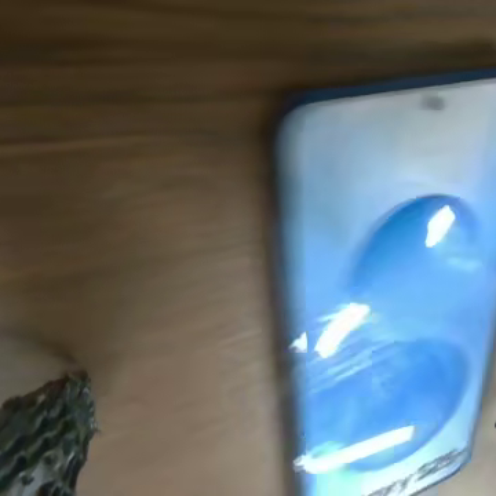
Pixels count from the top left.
[request] Before grasping the phone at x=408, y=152, does the gripper need to go left?
[A] No
[B] Yes
[reply] [A] No
[request] what is distance of the phone to the camera
[A] 0.151 metres
[B] 0.107 metres
[reply] [B] 0.107 metres
[request] From the wrist camera's point of view, how high or low is the phone relative to the gripper's aim?
[A] 0.046 metres down
[B] 0.046 metres up
[reply] [B] 0.046 metres up
